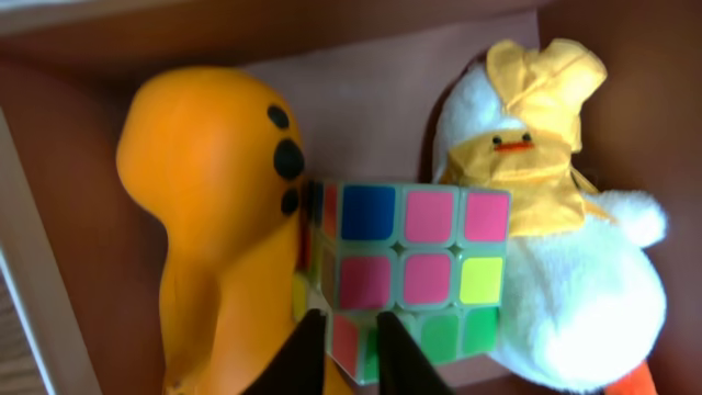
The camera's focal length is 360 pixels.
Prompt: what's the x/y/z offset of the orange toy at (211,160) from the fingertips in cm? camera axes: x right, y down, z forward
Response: (-4.3, -4.5, 1.4)

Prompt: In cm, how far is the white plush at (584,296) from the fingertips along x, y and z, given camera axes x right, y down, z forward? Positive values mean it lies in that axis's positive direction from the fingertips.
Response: (7.2, -0.4, 1.3)

